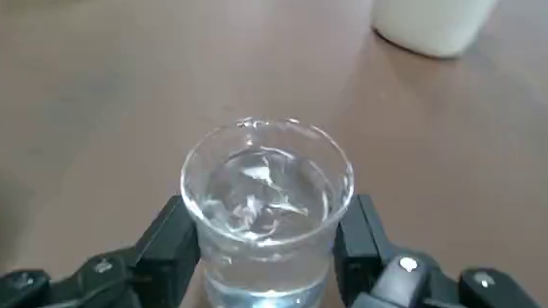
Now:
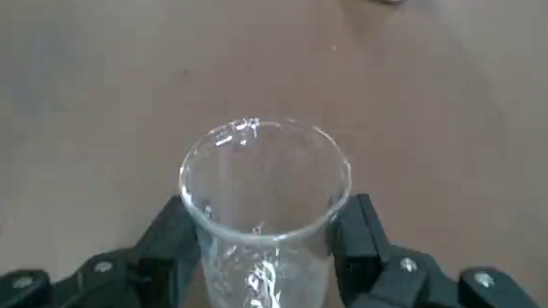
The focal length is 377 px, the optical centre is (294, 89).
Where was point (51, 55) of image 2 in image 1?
[111, 90]
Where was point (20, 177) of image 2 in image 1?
[61, 184]
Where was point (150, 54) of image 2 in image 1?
[199, 93]
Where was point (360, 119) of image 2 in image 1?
[416, 158]
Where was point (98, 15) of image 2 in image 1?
[158, 62]
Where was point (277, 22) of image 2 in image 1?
[323, 73]
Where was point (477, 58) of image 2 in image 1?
out of view
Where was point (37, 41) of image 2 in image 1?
[103, 79]
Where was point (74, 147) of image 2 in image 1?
[115, 162]
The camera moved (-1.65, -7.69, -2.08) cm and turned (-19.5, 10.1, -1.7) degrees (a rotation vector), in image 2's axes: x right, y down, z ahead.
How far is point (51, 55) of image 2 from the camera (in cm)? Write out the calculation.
In image 1: (111, 90)
Lens distortion: small
With the camera's turn undone = (111, 90) rotated by (19.5, -10.1, 1.7) degrees = (5, -59)
Shift in y = -59 − 55 = -114 px
Pixels from centre = -59 − 89 = -148 px
Depth = (focal length × move down − pixels from centre × move ahead) / shift = (377 × (-7.69) − (-148) × (-2.08)) / (-114) = (-2899.13 − 307.84) / (-114) = -3206.97 / (-114) = 28.1 cm
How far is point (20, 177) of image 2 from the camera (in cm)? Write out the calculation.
In image 1: (61, 184)
Lens distortion: small
With the camera's turn undone = (61, 184) rotated by (19.5, -10.1, 1.7) degrees = (-37, 49)
Shift in y = 49 − 177 = -128 px
Pixels from centre = 49 − 89 = -40 px
Depth = (focal length × move down − pixels from centre × move ahead) / shift = (377 × (-7.69) − (-40) × (-2.08)) / (-128) = (-2899.13 − 83.2) / (-128) = -2982.33 / (-128) = 23.3 cm
